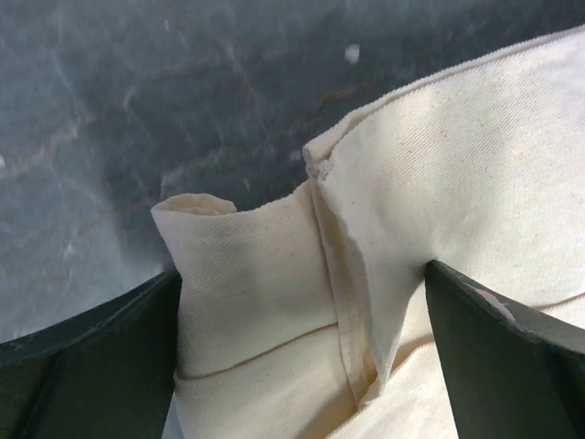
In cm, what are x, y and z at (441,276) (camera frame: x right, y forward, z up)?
(4.9, 12.7, -1.9)

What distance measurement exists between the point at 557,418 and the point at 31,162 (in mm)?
193

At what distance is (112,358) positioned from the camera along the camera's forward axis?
88mm

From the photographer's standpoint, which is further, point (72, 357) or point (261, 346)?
point (261, 346)

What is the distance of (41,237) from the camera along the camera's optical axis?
0.176 metres

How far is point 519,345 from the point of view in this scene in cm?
7.8

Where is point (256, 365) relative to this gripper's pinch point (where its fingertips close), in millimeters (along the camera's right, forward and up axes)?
(-19, -5, -34)

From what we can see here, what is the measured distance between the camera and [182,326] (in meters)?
0.129

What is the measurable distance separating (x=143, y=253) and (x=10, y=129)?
7.2 cm

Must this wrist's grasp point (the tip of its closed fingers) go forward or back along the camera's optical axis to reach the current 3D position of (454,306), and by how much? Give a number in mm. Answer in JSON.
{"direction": "back", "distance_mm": 36}

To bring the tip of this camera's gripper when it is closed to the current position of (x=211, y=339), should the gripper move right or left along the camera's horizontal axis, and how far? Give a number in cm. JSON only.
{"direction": "left", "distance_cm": 3.3}

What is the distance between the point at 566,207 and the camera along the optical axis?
17.1 cm

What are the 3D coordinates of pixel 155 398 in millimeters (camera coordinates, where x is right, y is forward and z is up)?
(-38, 112, -50)

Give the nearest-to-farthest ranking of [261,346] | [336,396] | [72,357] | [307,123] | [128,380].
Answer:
1. [72,357]
2. [128,380]
3. [261,346]
4. [336,396]
5. [307,123]

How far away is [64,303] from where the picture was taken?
186 millimetres

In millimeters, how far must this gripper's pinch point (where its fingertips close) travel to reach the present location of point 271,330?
26

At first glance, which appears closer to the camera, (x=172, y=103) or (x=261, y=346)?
(x=261, y=346)

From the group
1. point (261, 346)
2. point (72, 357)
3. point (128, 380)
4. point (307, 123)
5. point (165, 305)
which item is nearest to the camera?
point (72, 357)

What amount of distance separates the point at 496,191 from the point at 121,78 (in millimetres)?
161

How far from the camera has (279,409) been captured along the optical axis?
0.154 m

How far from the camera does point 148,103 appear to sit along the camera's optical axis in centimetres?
17.1

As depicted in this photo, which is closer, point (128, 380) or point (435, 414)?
point (128, 380)

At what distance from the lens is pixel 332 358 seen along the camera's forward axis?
15.7 cm

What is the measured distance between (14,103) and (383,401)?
197 mm

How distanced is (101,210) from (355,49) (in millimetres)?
137

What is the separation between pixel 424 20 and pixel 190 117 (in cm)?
12.2

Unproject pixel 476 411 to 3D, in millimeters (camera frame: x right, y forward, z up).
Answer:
(48, 99, -50)
